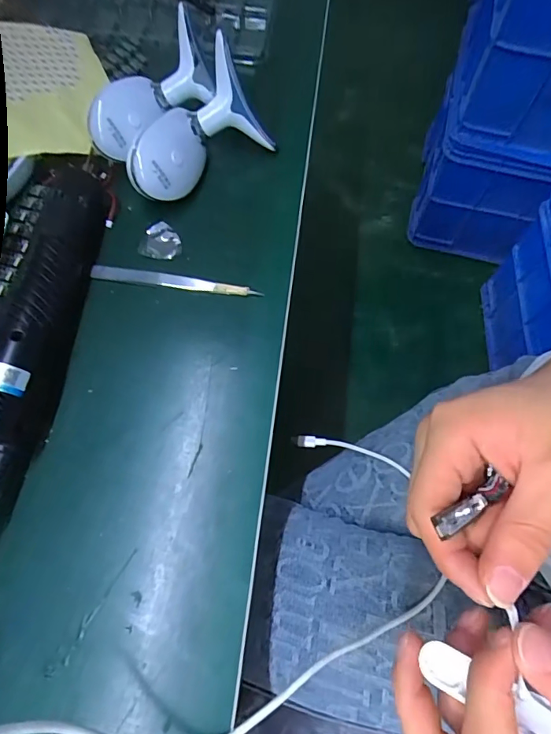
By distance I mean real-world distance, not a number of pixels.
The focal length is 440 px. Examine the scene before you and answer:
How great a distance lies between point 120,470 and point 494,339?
1046 millimetres

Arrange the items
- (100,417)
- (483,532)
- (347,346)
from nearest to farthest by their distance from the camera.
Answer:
(483,532)
(100,417)
(347,346)

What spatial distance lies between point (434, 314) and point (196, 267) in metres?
0.940

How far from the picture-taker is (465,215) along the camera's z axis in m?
1.091

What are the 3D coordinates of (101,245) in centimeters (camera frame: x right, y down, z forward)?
(-12.8, -9.0, 32.6)

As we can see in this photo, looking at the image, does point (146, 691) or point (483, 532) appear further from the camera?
point (146, 691)

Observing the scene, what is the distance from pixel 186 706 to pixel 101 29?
1.788ft

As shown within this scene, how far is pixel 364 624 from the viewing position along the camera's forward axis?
298 mm

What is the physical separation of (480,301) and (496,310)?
0.061 m

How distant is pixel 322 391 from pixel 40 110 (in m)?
1.010

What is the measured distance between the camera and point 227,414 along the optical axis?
0.286 metres

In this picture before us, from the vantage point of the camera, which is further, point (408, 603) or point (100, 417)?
point (408, 603)

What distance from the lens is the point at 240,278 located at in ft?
1.064

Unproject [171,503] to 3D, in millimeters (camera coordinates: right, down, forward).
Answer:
(-62, 81, 262)

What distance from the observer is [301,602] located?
305mm

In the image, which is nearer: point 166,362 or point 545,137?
point 166,362

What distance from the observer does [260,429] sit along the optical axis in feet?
0.930

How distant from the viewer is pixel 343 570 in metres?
0.318

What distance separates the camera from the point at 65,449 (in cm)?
26.8

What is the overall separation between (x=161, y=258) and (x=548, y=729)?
33.1 centimetres

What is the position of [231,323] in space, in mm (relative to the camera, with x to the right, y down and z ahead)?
(-31, -30, 308)

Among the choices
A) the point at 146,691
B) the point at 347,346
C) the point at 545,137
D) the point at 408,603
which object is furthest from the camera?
the point at 347,346

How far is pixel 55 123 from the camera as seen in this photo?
333 millimetres
